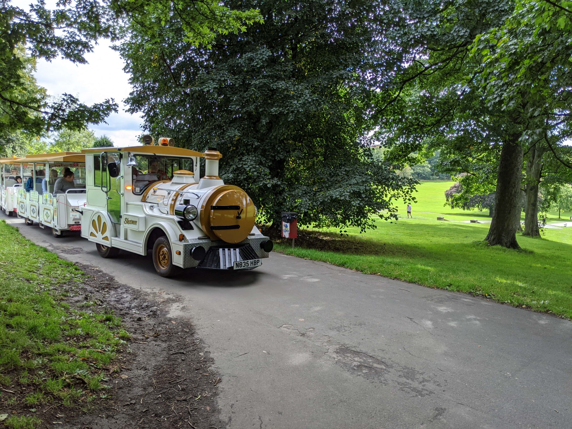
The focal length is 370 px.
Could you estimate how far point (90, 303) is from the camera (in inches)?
219

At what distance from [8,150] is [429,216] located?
38108mm

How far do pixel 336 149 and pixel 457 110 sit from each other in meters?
4.26

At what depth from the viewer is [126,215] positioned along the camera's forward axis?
830 centimetres

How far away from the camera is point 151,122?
15.6 metres

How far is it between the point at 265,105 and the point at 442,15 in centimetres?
618

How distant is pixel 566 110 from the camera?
35.7 ft

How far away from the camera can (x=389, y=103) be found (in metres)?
14.0

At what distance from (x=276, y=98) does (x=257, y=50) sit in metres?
1.79

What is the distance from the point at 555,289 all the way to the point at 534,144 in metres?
4.97

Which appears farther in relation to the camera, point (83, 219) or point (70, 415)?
point (83, 219)

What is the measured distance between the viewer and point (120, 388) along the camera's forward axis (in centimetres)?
350

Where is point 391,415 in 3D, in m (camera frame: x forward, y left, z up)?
(3.21, -0.93, -1.77)

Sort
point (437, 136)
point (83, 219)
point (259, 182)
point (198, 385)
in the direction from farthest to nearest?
point (437, 136)
point (259, 182)
point (83, 219)
point (198, 385)

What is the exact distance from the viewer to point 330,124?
12.6m

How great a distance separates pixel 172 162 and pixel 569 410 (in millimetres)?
8356

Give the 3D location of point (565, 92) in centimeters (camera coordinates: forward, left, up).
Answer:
(693, -528, 231)

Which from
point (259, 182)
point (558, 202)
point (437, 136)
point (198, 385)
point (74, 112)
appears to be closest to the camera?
point (198, 385)

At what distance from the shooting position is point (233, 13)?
7.40 m

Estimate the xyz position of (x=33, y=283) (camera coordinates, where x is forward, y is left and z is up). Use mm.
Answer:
(5934, 4096, -1120)

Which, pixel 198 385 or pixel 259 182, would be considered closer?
pixel 198 385

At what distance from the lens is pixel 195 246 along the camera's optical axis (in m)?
6.98
